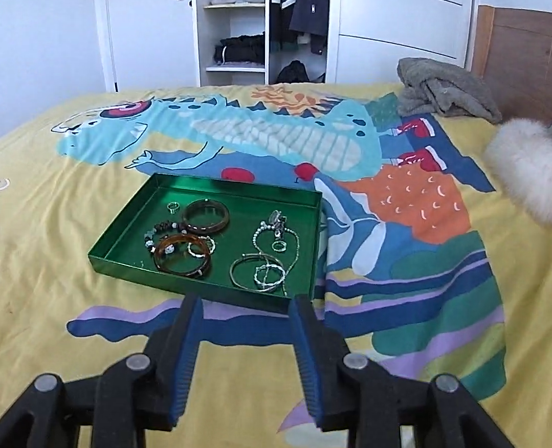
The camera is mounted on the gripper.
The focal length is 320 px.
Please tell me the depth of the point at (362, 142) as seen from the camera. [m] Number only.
0.740
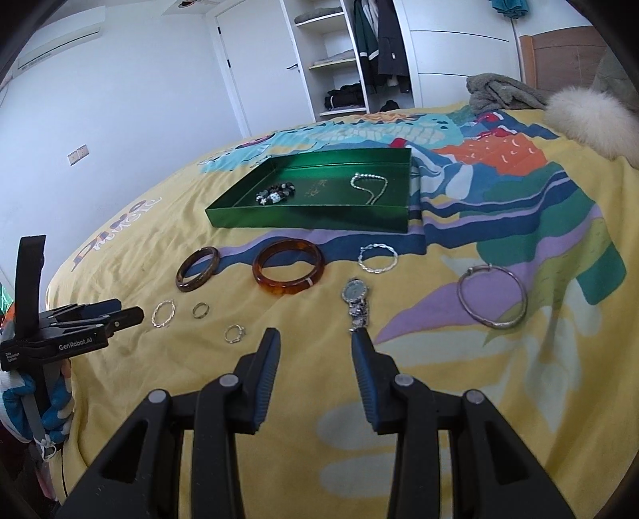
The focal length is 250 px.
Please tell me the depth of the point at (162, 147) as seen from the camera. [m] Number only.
1.591
